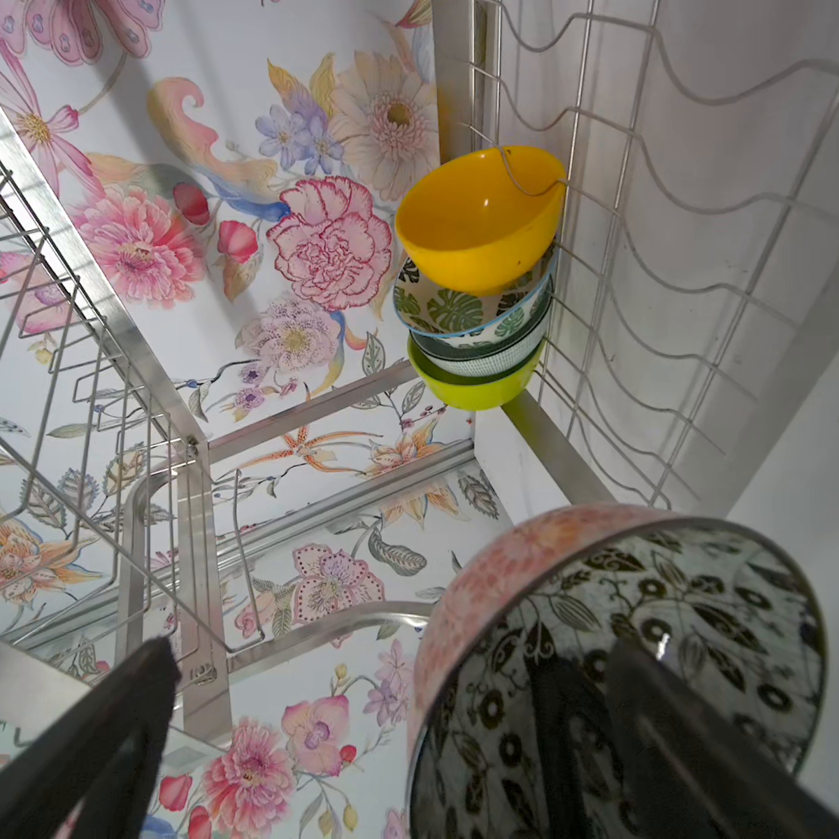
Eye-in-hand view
the lime-yellow bowl at pixel (x=473, y=394) separation from fingertips (inches): 11.1
